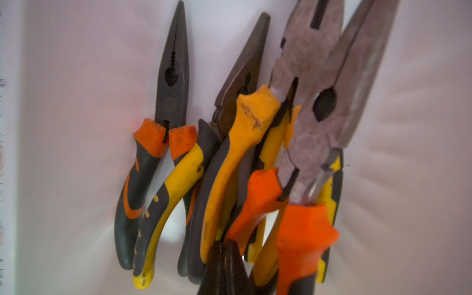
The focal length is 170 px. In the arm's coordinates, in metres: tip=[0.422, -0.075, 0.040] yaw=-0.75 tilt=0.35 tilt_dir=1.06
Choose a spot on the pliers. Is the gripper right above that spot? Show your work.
Pliers: at (241, 80)
Going straight down, the gripper lands at: (233, 223)
Error right in the image ≈ 0.007 m
Error up in the image ≈ 0.087 m
Image right, in the arm's axes = (cos(yaw), sin(yaw)) = (cos(-0.75), sin(-0.75)) = (0.732, -0.682)
Image up, in the arm's axes = (-sin(yaw), cos(yaw)) = (0.682, 0.732)
Move = error right * image right + error up * image up = 0.007 * (0.732, -0.682) + 0.087 * (0.682, 0.732) = (0.064, 0.059) m
Target = tip + move = (0.422, -0.075) + (0.064, 0.059) = (0.486, -0.016) m
Distance to move = sqrt(0.064^2 + 0.059^2) = 0.087 m
Lined up (within 0.02 m)? 0.087 >= 0.02, so no
